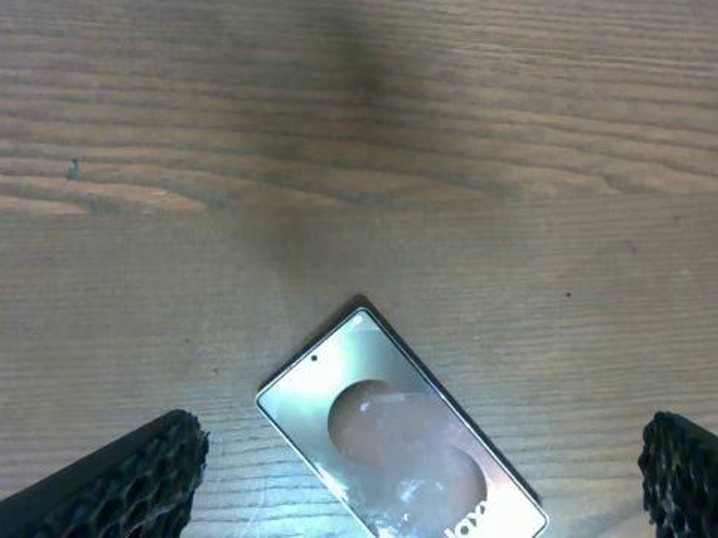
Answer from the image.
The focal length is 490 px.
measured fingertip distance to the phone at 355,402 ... 6.8 inches.
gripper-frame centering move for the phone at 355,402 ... Left by 1.5 inches, down by 4.2 inches.
